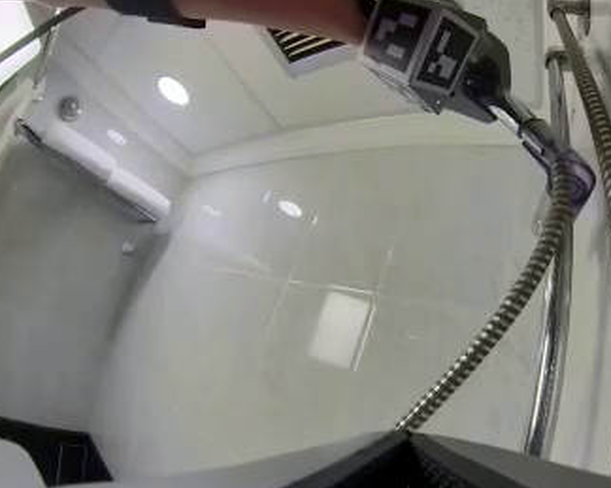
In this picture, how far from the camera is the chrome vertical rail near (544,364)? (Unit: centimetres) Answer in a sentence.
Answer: The camera sees the chrome vertical rail near (544,364) at a depth of 13.7 cm.
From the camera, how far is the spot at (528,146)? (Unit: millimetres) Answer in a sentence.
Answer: The distance between the lens and the spot at (528,146) is 204 mm.
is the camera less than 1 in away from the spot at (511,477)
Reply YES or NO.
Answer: NO
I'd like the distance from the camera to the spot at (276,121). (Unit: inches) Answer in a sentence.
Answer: Along the camera's viewing axis, the spot at (276,121) is 36.4 in out.
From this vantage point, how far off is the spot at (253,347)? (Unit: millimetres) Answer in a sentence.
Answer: The camera sees the spot at (253,347) at a depth of 640 mm.
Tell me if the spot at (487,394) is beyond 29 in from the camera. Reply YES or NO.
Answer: NO
